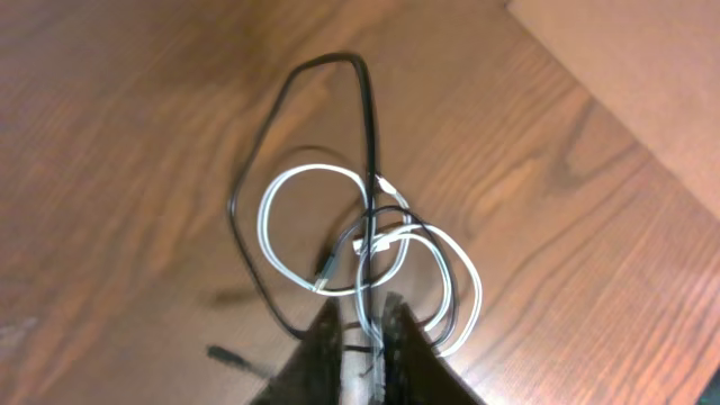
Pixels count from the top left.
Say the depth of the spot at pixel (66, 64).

11.4 inches

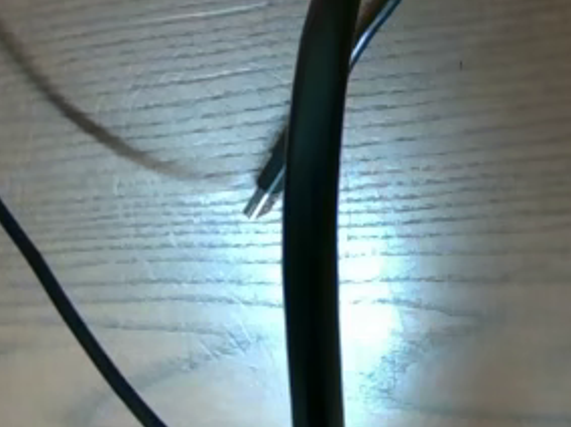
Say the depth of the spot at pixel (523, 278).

9.1 inches

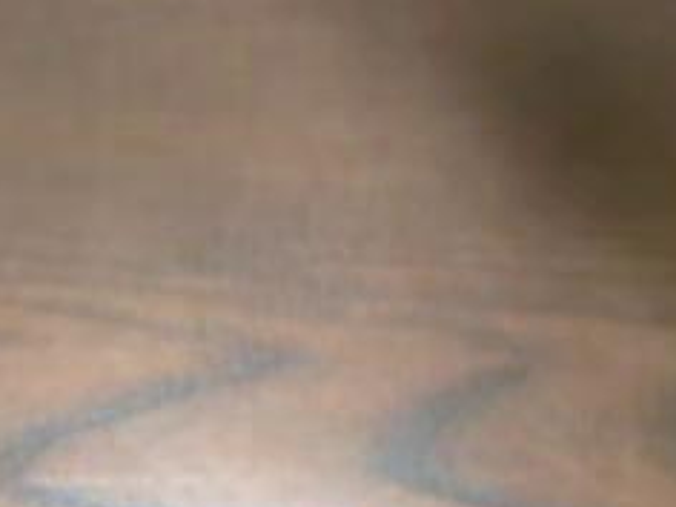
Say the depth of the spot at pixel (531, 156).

13.1 inches

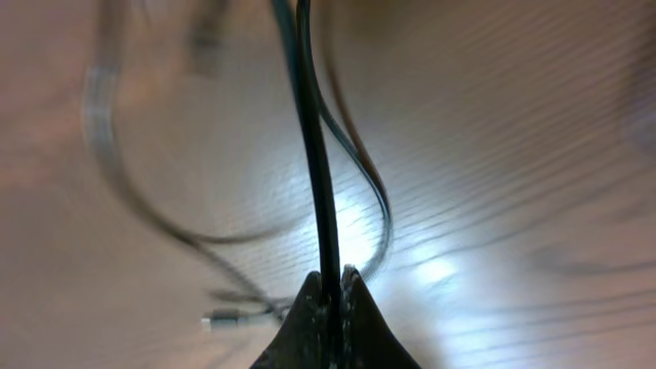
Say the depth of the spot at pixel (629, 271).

7.6 inches

